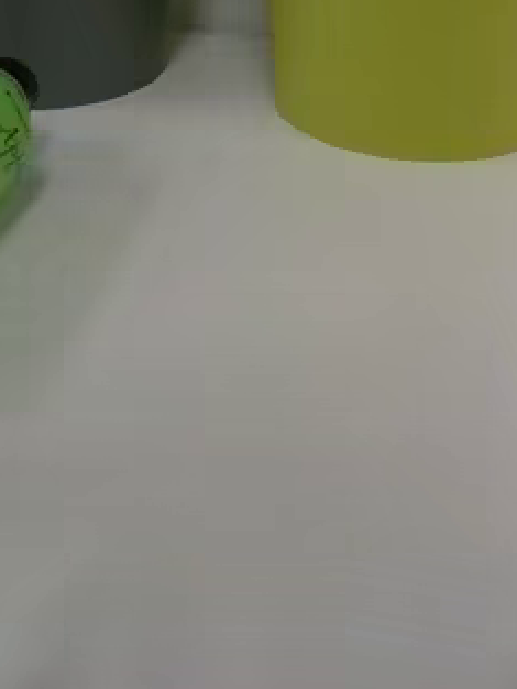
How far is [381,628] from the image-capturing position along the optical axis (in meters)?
0.221

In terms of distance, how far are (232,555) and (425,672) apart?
0.192ft

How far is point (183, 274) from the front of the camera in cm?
34.7

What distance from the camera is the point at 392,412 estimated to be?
28.5 centimetres

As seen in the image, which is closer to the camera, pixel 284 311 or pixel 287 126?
pixel 284 311

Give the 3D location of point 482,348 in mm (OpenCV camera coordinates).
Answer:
(82, 1, 314)

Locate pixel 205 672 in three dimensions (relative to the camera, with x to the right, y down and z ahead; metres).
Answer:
(-0.012, 0.077, 0.211)

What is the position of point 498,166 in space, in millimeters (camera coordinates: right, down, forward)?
(124, -93, 435)

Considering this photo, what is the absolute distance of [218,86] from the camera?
51.0 centimetres

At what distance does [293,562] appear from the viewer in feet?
0.778

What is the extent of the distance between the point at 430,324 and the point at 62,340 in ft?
0.442

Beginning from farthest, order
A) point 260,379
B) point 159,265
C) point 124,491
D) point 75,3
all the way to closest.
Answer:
point 75,3 → point 159,265 → point 260,379 → point 124,491

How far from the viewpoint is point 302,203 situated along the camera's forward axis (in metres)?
0.398

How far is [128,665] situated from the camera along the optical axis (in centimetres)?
21.2

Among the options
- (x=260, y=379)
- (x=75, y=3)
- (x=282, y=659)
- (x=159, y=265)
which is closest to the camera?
(x=282, y=659)

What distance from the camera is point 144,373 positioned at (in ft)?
0.977

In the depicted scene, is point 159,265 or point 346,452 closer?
point 346,452

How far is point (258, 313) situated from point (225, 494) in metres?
0.090

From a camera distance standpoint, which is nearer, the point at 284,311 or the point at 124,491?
the point at 124,491

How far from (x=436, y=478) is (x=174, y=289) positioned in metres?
0.131

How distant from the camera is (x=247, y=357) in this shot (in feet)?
1.003

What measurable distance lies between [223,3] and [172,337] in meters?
0.351

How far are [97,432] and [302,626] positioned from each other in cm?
9.2
